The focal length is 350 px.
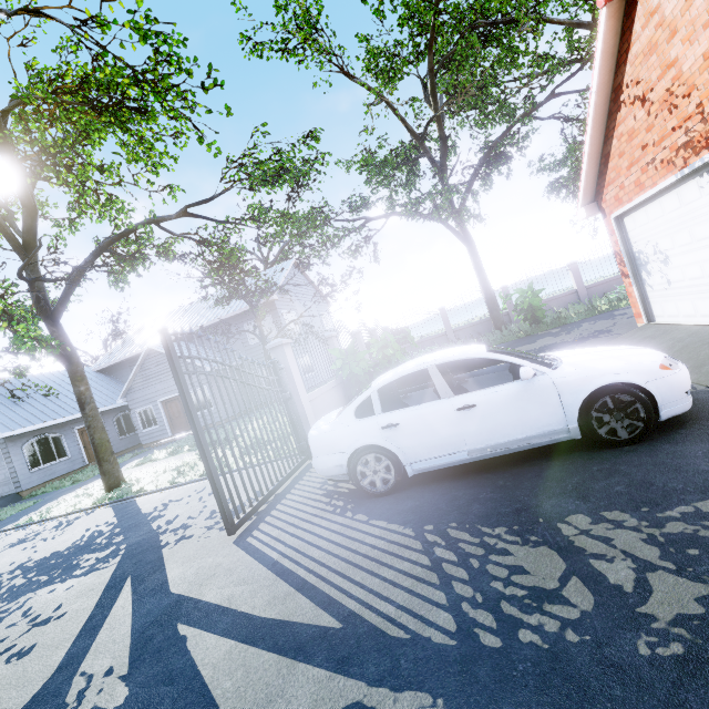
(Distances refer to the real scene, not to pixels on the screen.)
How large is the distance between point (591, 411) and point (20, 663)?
6.31 meters

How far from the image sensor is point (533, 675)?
5.98ft

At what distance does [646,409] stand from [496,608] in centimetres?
270

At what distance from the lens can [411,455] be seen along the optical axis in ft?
14.2

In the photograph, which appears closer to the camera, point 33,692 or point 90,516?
point 33,692

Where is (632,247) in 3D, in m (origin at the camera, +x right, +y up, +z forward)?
(6.09, 2.34, 7.77)

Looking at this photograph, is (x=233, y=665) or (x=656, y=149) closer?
(x=233, y=665)

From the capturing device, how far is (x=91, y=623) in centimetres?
381

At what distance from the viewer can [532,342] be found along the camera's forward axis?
1323 centimetres

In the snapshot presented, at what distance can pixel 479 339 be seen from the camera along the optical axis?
62.6 ft

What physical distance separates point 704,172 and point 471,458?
18.5ft

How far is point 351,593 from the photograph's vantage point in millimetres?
2893

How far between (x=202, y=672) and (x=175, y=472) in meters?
8.50

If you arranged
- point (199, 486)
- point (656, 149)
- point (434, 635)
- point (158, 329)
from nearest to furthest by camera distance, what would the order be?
point (434, 635)
point (158, 329)
point (656, 149)
point (199, 486)

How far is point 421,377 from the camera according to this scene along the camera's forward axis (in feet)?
45.9

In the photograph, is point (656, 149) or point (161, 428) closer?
point (656, 149)

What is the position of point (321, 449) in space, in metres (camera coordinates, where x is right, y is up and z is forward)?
(-0.43, -1.25, 4.67)

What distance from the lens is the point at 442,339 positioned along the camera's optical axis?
64.2 ft

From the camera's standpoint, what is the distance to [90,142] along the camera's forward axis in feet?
26.3

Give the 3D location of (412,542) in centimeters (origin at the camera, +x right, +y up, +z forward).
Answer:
(54, -175, 331)

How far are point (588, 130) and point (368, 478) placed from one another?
806 cm

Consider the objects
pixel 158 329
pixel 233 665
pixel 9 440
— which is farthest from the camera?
pixel 9 440

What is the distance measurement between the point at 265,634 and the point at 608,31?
372 inches
